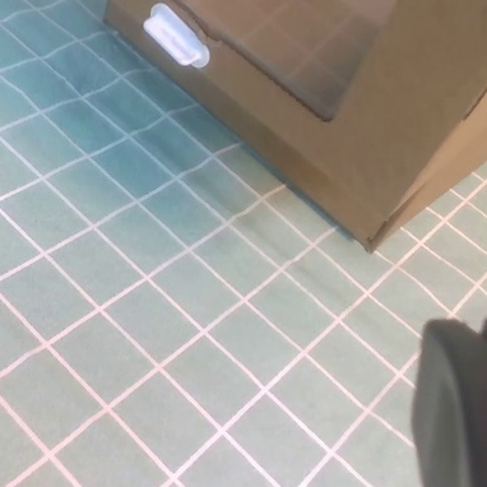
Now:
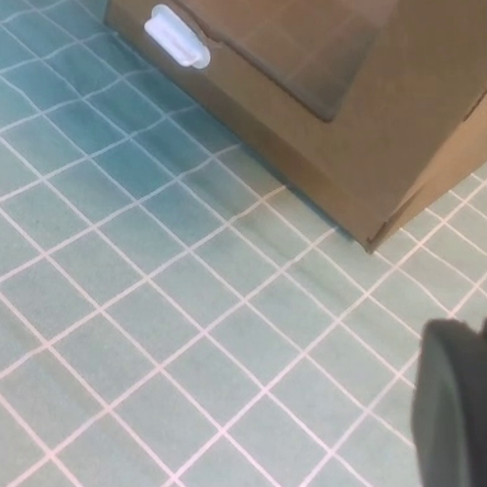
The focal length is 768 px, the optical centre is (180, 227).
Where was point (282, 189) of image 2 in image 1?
[282, 188]
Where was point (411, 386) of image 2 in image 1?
[411, 386]
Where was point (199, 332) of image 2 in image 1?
[198, 331]
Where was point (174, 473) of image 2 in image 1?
[173, 473]
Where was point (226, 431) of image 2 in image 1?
[225, 431]
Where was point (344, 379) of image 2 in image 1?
[344, 379]
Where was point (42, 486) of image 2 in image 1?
[41, 486]
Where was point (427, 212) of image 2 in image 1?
[428, 211]
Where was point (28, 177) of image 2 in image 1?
[27, 177]
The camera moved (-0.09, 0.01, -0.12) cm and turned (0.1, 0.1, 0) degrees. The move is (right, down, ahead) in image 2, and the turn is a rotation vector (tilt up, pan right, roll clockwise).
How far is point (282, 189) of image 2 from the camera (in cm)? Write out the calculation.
In image 1: (282, 188)
Lens distortion: small
Corrected for the turn = (282, 188) rotated by (-0.1, -0.1, 0) degrees = (281, 189)
Shift in x = 281 - 282 = -1 px, too small to triangulate
Depth ≈ 55.1 cm
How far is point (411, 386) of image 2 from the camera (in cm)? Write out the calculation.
In image 1: (411, 386)
Lens distortion: small
Corrected for the turn = (411, 386) rotated by (-0.1, -0.1, 0) degrees = (410, 387)
Shift in x = 410 - 411 = -1 px, too small to triangulate
Depth ≈ 46.3 cm
